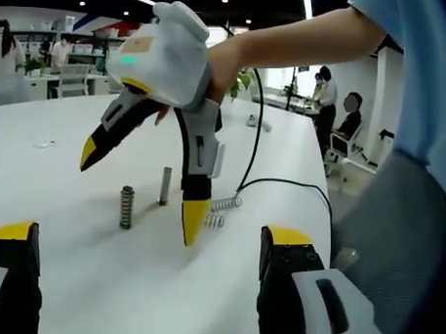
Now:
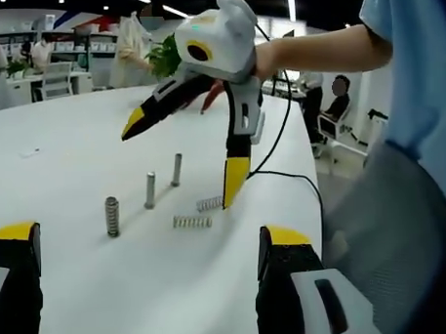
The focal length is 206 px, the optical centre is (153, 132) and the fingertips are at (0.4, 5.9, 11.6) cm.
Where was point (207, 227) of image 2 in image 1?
[219, 226]
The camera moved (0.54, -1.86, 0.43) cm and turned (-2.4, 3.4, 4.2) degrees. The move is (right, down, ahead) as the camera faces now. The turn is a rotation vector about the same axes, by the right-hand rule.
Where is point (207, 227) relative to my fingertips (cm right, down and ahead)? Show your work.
In image 1: (219, 226)
Lens distortion: significant, but it mostly cancels in the depth
Corrected for the turn = (219, 226) rotated by (2.4, -3.4, -4.2) degrees = (211, 210)
Disparity in y = 210 − 227 = -17 px
Pixels from centre = 210 − 132 = 78 px
Depth = (focal length × move down − pixels from centre × move ahead) ÷ disparity = (206 × (-1.86) − 78 × 0.43) ÷ (-17) = (-383.16 − 33.54) ÷ (-17) = -416.7 ÷ (-17) = 24.5 cm
Right of the camera ≈ 7.2 cm
Down from the camera ≈ 12.6 cm
From the fingertips = (right, down, depth) − fingertips = (7.2, 12.6, 24.5) − (0.4, 5.9, 11.6) = (6.8, 6.7, 12.9) cm
Between the fingers? no
